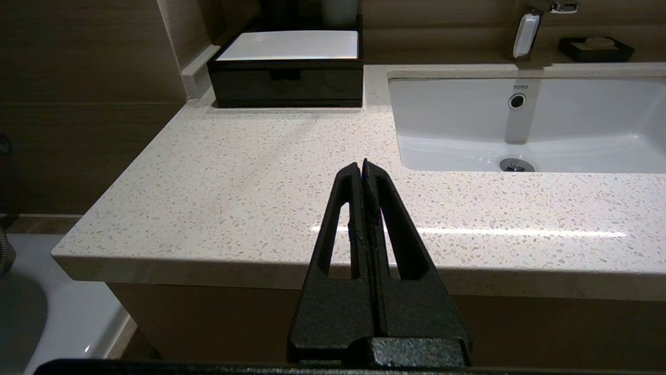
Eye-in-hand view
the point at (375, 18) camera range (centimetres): 66.0
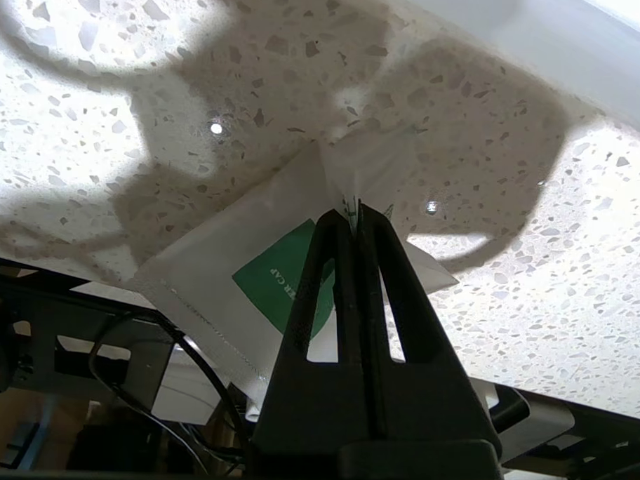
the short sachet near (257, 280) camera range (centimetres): 14.2
